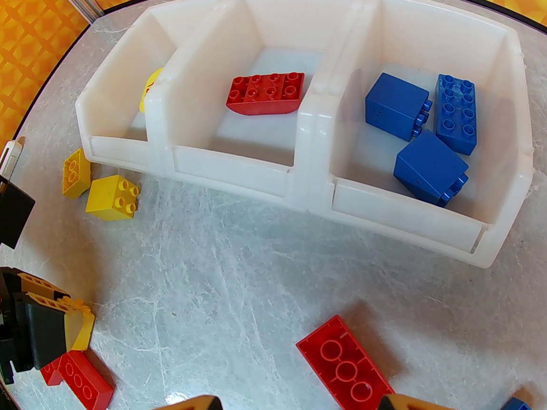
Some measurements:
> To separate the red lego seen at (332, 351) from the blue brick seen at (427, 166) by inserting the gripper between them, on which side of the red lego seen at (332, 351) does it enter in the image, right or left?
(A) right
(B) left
A
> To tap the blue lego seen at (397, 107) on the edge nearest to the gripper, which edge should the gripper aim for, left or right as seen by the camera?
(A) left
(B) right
A
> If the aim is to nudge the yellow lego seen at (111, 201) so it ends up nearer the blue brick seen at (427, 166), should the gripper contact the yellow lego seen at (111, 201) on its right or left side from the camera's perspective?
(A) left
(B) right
A
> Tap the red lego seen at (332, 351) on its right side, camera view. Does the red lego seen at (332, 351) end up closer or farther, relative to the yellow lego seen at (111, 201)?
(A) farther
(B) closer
B
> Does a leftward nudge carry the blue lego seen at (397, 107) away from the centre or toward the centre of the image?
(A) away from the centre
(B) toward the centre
B
